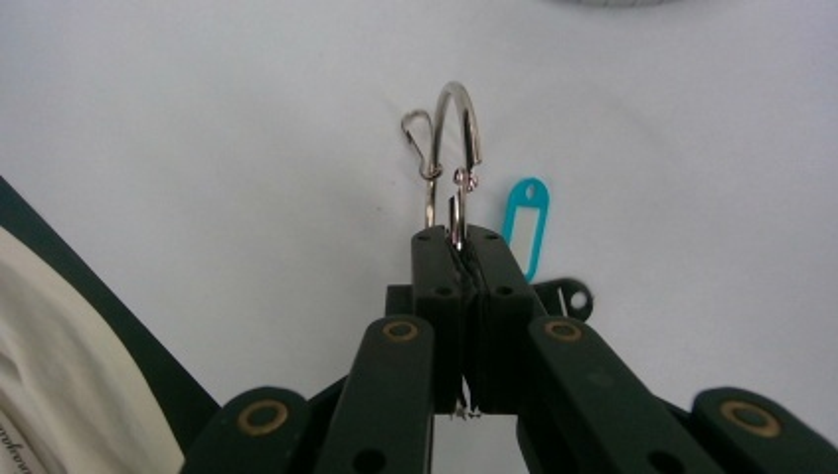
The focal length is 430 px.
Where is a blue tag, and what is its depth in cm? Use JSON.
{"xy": [528, 204], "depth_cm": 18.7}
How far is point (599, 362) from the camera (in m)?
0.07
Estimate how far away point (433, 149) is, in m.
0.19
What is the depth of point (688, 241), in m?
0.18
